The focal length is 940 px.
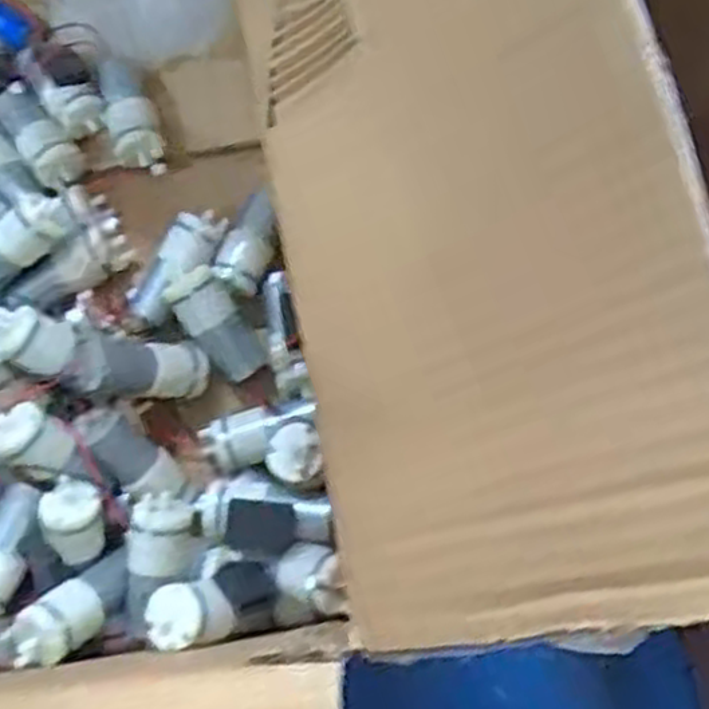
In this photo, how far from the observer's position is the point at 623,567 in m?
0.248

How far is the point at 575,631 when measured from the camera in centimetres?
26.0

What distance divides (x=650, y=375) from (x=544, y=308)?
0.036 meters

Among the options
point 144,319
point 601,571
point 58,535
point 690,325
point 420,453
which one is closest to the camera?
point 690,325

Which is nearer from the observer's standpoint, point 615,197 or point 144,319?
point 615,197

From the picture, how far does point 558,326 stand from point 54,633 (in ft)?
0.923

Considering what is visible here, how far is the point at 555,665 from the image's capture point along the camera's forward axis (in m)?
0.467

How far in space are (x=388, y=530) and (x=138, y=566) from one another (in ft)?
0.581

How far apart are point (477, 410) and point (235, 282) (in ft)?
0.804

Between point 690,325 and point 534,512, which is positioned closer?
point 690,325

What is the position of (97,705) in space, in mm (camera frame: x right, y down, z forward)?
(-85, 116, 329)

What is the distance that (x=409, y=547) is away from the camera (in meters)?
0.300

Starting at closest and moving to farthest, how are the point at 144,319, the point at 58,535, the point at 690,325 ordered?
the point at 690,325 < the point at 58,535 < the point at 144,319

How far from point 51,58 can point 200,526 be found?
268 millimetres

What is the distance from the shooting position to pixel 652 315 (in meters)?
0.236

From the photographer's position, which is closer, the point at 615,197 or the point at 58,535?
the point at 615,197

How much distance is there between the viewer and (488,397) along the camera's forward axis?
273 millimetres

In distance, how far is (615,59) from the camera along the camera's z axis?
0.776 ft

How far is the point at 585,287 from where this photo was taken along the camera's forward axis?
9.74 inches

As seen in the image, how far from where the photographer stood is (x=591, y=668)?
1.515 ft

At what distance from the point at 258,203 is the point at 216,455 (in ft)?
0.433

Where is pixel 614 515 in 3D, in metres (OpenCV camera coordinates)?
(0.069, 0.042, 0.248)

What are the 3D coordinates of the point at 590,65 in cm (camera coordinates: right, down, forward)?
(6.4, -7.8, 24.4)
